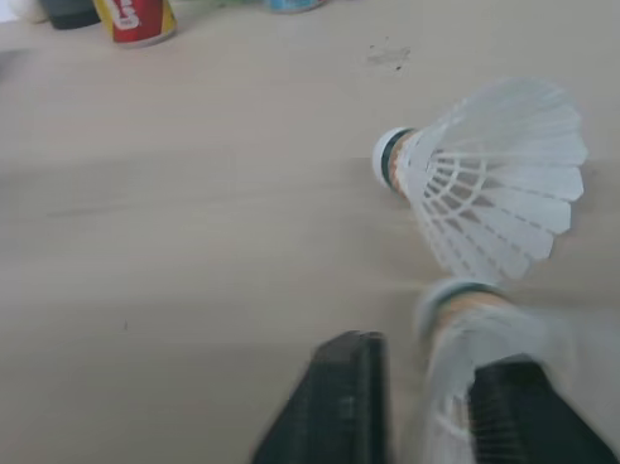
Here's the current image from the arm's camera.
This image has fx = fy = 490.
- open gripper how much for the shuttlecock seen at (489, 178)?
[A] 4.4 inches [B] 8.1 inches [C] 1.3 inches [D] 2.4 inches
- D
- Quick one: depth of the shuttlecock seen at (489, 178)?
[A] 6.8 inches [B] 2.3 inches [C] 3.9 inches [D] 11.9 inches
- A
